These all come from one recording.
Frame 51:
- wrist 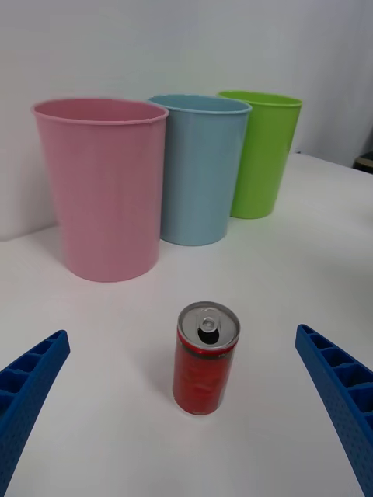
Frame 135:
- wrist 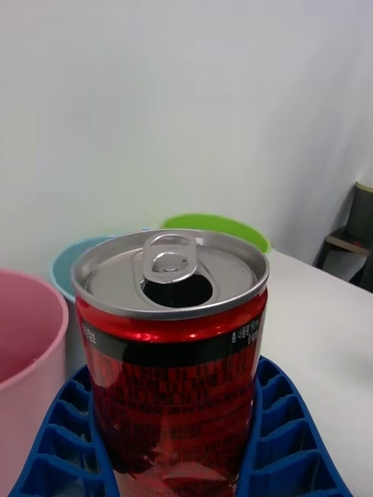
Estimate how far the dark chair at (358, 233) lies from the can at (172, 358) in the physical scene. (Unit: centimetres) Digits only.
169.8
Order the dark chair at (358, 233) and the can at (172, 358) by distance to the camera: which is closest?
can
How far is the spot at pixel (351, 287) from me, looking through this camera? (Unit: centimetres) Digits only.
86.2
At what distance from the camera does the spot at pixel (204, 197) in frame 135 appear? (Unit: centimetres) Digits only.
68.4
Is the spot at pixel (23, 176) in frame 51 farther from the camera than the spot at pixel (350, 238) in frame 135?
No
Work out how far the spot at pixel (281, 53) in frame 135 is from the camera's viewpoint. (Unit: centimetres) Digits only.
67.0
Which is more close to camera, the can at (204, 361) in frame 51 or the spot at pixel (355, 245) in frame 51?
can at (204, 361) in frame 51
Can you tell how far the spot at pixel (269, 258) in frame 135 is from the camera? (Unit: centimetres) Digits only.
94.4
